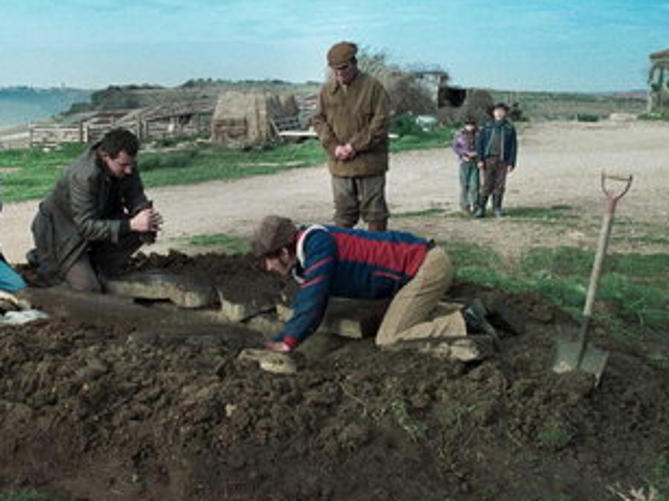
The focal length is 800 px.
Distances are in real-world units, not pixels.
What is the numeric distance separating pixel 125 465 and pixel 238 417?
23.8 inches

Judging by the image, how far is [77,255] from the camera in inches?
228

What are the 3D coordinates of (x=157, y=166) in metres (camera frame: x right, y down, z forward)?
(-4.45, -2.13, 19.74)

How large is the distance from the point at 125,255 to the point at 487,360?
9.99ft

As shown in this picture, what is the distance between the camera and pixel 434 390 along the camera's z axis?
438cm

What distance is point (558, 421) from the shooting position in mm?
4194

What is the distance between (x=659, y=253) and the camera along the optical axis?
9311 mm

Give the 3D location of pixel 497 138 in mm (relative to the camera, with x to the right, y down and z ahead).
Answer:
(2236, -1562, 11540)

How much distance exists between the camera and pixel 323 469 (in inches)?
150

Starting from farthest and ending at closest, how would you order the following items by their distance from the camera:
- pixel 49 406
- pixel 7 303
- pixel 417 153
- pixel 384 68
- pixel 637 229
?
pixel 384 68, pixel 417 153, pixel 637 229, pixel 7 303, pixel 49 406

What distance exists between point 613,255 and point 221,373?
19.8 feet

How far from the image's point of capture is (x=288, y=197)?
47.3 ft

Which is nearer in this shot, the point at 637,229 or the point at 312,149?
the point at 637,229

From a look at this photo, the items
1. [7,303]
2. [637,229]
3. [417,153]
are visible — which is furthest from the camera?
[417,153]

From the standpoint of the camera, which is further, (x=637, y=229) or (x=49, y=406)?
(x=637, y=229)

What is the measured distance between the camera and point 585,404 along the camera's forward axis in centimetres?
439

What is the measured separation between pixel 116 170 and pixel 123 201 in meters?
0.53

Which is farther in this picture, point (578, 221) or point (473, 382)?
point (578, 221)

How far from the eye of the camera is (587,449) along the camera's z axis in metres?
4.13

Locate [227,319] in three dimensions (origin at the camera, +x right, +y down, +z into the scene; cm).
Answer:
(-74, 47, 546)

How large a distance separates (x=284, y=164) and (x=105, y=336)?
14.7m

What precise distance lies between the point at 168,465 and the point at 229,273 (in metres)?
2.88

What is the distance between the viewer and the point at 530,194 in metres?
14.3
